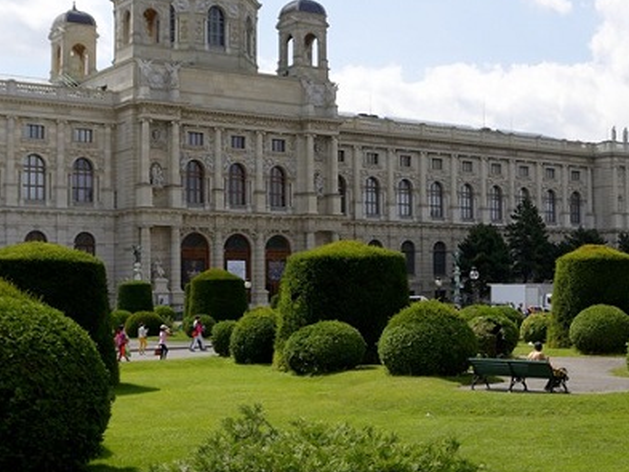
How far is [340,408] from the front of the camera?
1753 centimetres

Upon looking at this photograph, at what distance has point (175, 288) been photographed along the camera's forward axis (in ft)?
240

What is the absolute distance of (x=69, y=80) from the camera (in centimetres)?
8117

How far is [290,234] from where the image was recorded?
263ft

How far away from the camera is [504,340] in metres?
26.1

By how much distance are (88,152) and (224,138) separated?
9.27 metres

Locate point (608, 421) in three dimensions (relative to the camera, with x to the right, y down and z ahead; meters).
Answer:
(4.09, 2.60, 14.32)

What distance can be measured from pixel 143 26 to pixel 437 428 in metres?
65.2

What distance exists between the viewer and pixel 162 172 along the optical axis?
75040 mm

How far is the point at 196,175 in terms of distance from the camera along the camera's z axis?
254 ft

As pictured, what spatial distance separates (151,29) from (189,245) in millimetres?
15867

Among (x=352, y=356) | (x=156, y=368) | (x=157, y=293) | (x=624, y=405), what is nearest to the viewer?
(x=624, y=405)

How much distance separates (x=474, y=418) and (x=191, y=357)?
1877 centimetres

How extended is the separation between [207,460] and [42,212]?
71.7 meters

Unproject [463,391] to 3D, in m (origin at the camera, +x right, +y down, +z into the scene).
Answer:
(2.55, 2.67, 17.99)

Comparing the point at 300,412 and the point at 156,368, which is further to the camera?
the point at 156,368

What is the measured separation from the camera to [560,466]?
448 inches

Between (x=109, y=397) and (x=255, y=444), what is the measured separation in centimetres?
866

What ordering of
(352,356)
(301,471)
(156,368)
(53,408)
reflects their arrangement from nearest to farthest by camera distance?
(301,471) → (53,408) → (352,356) → (156,368)

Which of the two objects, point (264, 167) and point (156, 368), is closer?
point (156, 368)

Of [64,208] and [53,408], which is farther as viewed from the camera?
[64,208]

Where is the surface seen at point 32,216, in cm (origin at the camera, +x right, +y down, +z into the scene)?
(-1810, -123, 7289)

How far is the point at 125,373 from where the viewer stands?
2749cm
